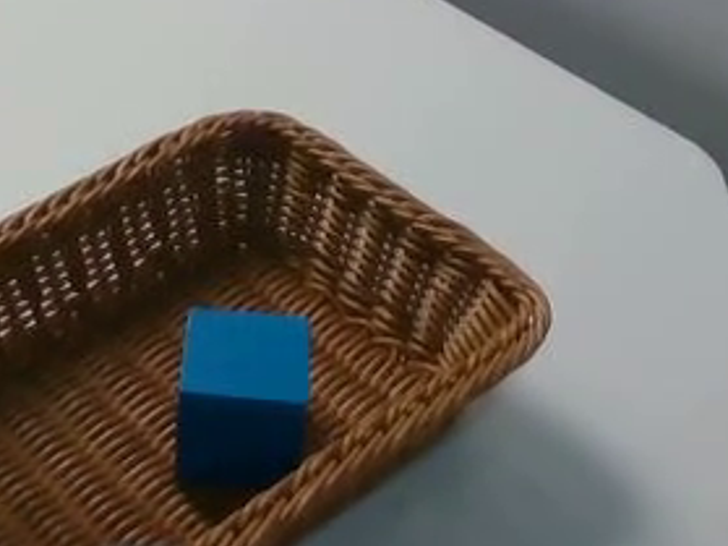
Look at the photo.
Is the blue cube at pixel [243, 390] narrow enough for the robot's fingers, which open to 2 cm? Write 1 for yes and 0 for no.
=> 0
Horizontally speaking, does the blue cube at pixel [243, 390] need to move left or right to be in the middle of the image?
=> right
